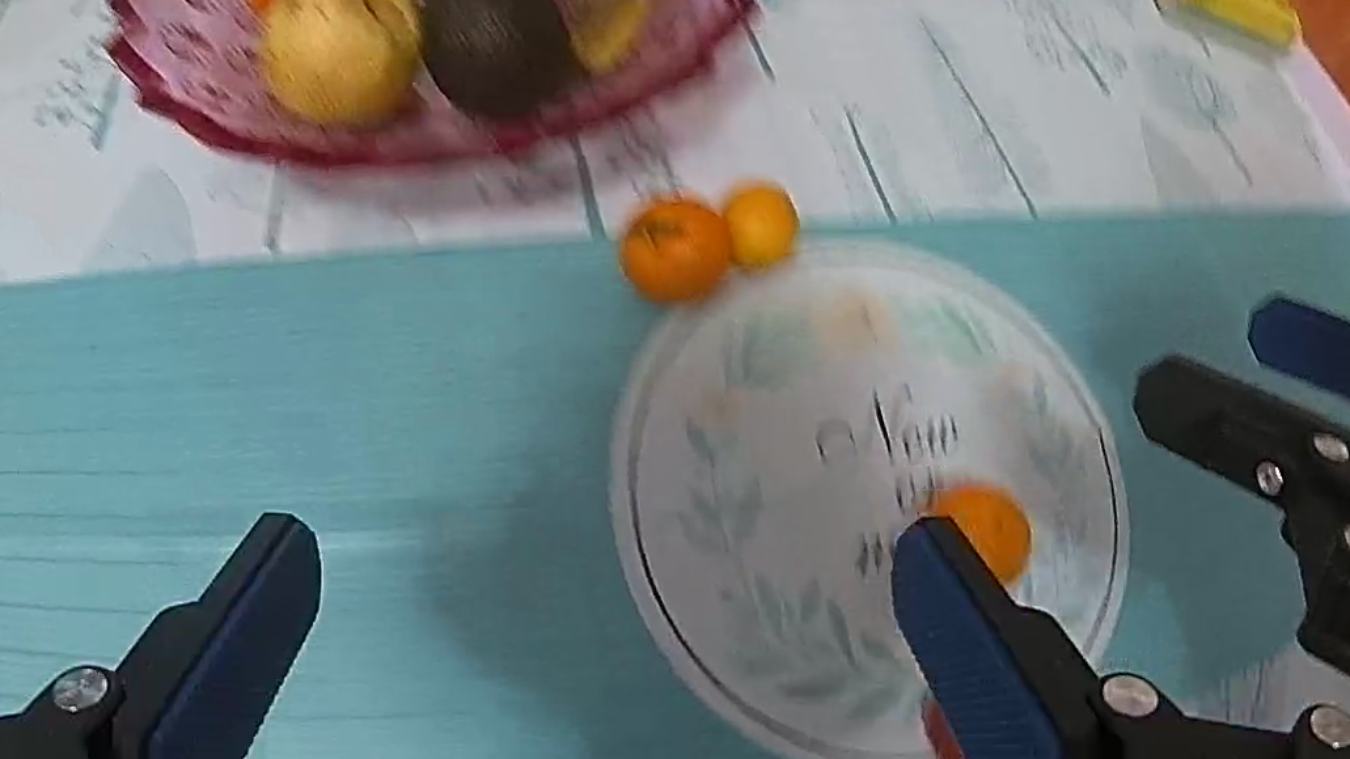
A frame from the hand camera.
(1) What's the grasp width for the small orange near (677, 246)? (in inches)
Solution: 1.5 in
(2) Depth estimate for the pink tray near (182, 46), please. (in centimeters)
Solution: 29.2 cm
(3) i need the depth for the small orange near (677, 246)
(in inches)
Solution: 10.6 in
